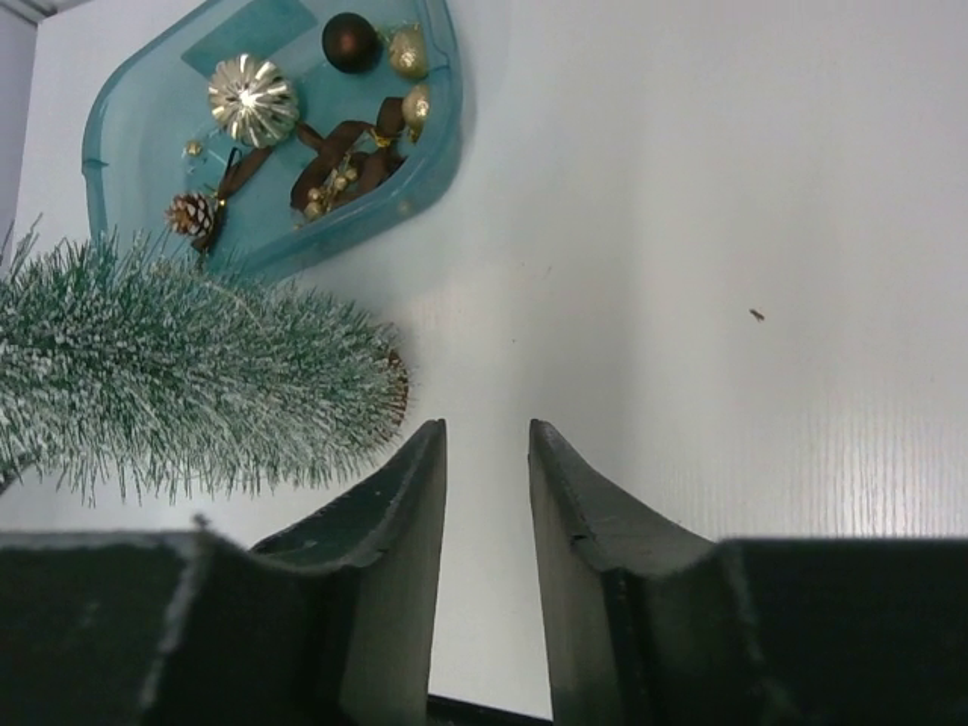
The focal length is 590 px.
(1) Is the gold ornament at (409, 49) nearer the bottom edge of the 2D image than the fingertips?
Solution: no
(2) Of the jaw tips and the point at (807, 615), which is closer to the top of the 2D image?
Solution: the jaw tips
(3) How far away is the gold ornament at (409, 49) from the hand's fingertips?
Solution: 43.2 centimetres
